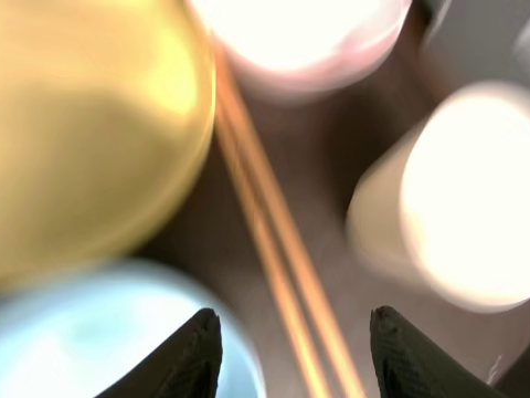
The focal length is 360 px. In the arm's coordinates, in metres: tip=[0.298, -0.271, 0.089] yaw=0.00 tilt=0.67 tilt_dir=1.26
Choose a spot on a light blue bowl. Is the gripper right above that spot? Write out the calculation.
Light blue bowl: pixel (50, 343)
Spot straight below the gripper: (246, 295)
Offset right in the picture ≈ -0.087 m
Offset up in the picture ≈ -0.019 m
Picture right, in the arm's axes = (cos(yaw), sin(yaw)) = (cos(0.00), sin(0.00)) = (1.000, 0.000)
Picture up, in the arm's axes = (-sin(yaw), cos(yaw)) = (0.000, 1.000)
Move = offset right × picture right + offset up × picture up = -0.087 × (1.000, 0.000) + (-0.019) × (0.000, 1.000) = (-0.087, -0.019) m
Goal = tip + move = (0.298, -0.271) + (-0.087, -0.019) = (0.211, -0.290) m
Distance to move = √((-0.087)² + (-0.019)²) = 0.089 m
Lined up (within 0.02 m)? 0.089 ≥ 0.02, so no
